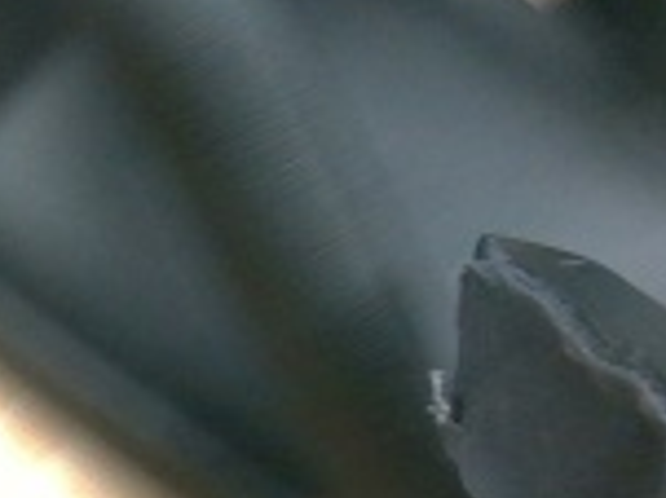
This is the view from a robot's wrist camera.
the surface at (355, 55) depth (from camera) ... 19.9 cm.
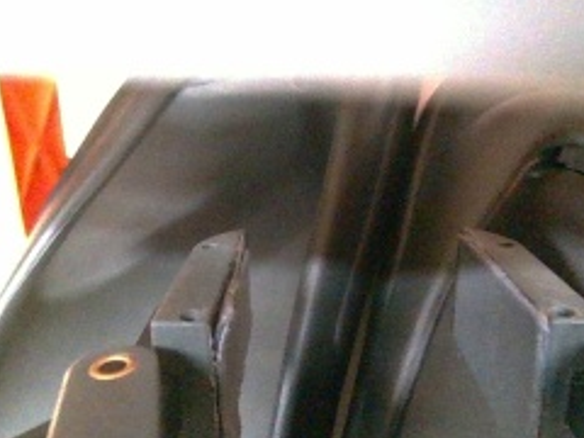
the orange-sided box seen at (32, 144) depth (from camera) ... 17.2 cm.
